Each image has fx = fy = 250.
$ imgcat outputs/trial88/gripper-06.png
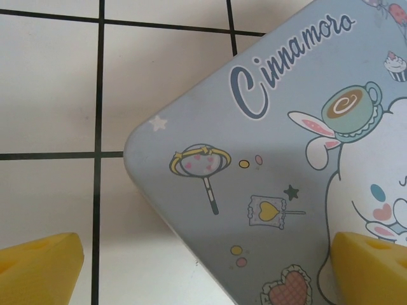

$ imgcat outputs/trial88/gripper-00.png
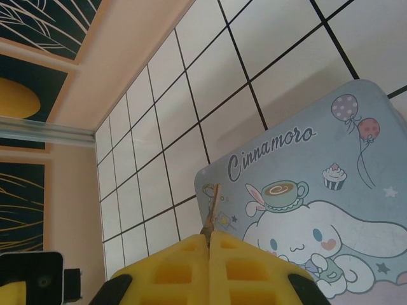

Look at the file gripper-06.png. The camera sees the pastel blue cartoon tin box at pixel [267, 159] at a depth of 9.5 centimeters.
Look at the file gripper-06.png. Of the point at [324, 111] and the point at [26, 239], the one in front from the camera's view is the point at [324, 111].
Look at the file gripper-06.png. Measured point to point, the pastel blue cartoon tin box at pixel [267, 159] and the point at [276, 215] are 2.1 centimeters apart.
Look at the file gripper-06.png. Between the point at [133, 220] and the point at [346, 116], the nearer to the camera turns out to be the point at [346, 116].
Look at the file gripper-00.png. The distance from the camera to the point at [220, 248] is 7.8 centimeters.
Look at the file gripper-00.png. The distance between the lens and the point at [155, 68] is 48.8 centimeters.
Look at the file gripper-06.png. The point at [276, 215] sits 9.1 centimeters from the camera.
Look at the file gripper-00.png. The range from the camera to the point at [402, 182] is 13.2 centimeters.
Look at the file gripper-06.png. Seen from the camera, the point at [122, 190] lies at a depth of 15.4 centimeters.
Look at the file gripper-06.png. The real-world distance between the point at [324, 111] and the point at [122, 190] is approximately 11.9 centimeters.
